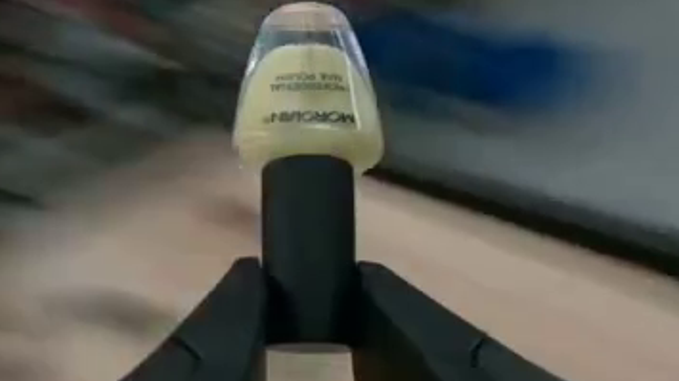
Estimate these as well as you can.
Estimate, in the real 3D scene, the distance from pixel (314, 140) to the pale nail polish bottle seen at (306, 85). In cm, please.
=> 1 centimeter
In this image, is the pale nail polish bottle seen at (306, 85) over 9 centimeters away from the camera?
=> Yes
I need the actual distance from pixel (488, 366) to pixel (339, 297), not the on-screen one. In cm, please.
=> 3 centimeters
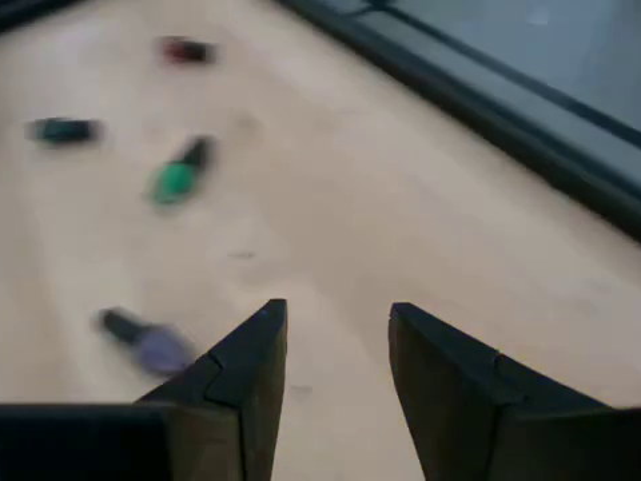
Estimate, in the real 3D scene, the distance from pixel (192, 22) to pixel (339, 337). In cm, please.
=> 41 centimeters
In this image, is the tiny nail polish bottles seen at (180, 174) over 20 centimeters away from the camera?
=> Yes
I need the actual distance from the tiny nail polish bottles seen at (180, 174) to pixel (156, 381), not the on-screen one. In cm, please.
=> 14 centimeters
